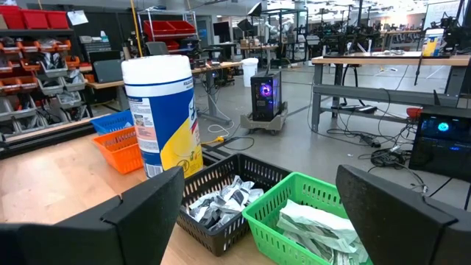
Q: By how much should the gripper move forward to bring its tips level with the black bin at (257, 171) (mm)?
A: about 236 millimetres
